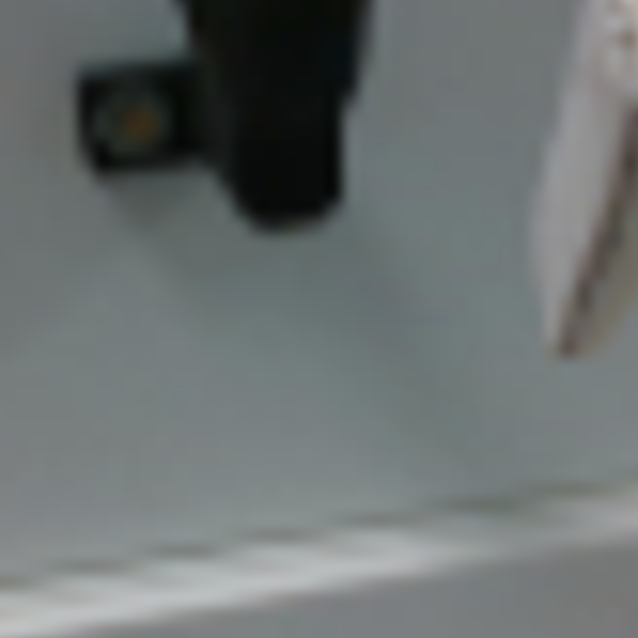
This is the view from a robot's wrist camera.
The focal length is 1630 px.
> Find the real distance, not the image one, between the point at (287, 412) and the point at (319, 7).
12.2 centimetres
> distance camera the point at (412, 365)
35.3 centimetres
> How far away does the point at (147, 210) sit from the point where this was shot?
32.8 centimetres
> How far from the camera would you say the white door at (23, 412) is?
33.6 centimetres
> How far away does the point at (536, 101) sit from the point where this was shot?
34.0 centimetres
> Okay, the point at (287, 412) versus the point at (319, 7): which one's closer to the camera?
the point at (319, 7)
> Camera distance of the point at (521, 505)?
36.9 centimetres
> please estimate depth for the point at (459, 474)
36.4 centimetres
